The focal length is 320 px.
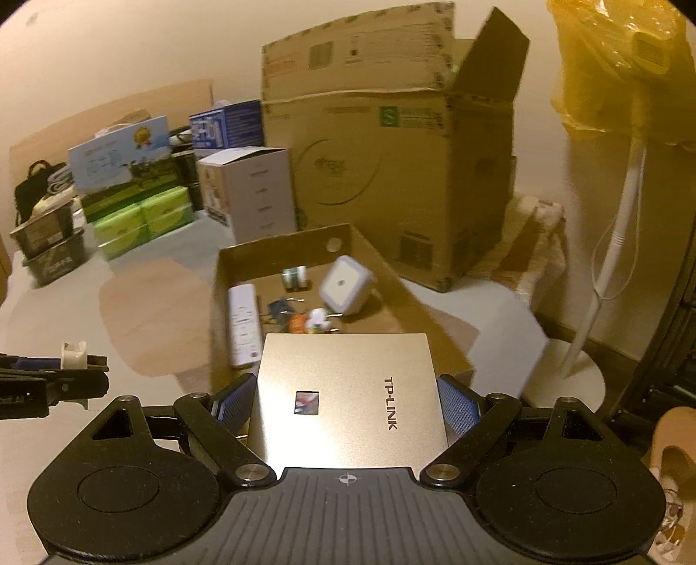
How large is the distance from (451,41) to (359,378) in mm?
367

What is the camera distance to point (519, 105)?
71.7cm

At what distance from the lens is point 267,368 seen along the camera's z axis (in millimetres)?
137

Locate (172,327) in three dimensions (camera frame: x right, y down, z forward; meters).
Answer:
(-0.251, 0.037, 0.419)

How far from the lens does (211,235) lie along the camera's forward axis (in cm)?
67.7

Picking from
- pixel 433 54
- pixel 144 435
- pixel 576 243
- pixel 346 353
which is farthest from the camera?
pixel 576 243

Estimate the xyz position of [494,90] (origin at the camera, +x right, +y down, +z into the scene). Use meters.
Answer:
(0.211, -0.304, 0.361)

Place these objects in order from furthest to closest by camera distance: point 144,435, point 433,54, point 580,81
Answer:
1. point 580,81
2. point 433,54
3. point 144,435

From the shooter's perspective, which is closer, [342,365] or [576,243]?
[342,365]

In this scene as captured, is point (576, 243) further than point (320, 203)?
Yes

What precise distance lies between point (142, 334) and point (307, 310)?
24.9 centimetres

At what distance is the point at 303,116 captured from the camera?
46.7 centimetres

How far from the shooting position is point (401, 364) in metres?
0.14

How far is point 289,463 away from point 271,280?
0.42 metres

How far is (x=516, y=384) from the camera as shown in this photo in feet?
1.16

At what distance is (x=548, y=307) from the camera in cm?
95.7

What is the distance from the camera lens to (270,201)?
0.55 meters

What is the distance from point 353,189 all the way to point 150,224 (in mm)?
531

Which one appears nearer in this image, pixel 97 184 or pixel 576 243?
pixel 97 184

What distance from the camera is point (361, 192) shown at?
462 millimetres

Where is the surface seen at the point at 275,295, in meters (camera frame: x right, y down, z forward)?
(-0.106, -0.008, 0.467)

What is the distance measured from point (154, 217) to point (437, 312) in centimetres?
68.1

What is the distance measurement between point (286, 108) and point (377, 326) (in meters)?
0.40
